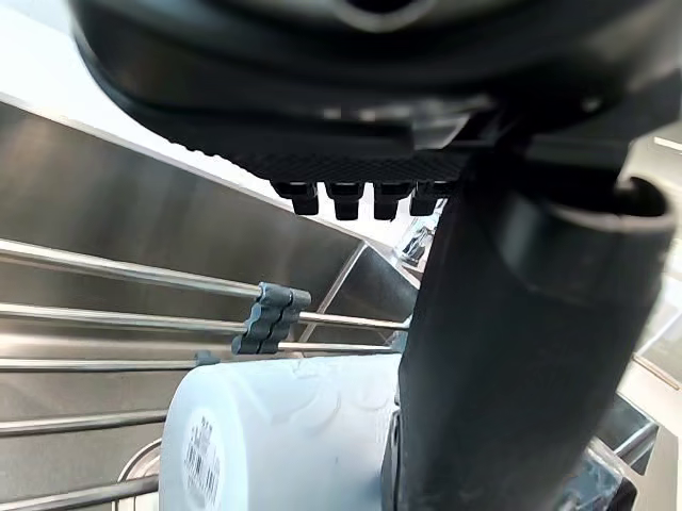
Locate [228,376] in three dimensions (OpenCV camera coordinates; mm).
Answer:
(-46, 38, 116)

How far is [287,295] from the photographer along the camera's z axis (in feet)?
0.714

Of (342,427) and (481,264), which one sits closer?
(481,264)

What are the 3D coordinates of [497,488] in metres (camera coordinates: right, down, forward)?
(0.027, 0.042, 0.061)

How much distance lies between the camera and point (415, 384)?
0.217 feet

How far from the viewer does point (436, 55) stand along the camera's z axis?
4.1 centimetres

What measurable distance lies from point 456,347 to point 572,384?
0.058 ft

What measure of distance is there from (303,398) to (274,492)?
3.0 cm

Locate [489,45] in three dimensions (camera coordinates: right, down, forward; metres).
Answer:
(0.016, -0.028, 0.039)

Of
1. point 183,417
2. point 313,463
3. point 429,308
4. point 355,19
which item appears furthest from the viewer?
point 183,417

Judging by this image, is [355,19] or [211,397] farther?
[211,397]

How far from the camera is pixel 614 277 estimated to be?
0.141ft

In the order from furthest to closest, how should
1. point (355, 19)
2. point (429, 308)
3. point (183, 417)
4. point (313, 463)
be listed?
point (183, 417)
point (313, 463)
point (429, 308)
point (355, 19)

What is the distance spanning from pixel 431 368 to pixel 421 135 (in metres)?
0.042

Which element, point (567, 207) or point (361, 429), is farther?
point (361, 429)

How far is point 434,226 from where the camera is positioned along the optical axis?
0.539 metres

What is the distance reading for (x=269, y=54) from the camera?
4.2 cm

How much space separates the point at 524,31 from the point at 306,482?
0.116 metres

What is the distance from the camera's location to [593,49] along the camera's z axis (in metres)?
0.038

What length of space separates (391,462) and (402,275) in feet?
1.244

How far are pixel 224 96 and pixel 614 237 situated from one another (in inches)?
2.27

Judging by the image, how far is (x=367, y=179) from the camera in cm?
7.3

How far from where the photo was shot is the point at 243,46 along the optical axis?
41mm
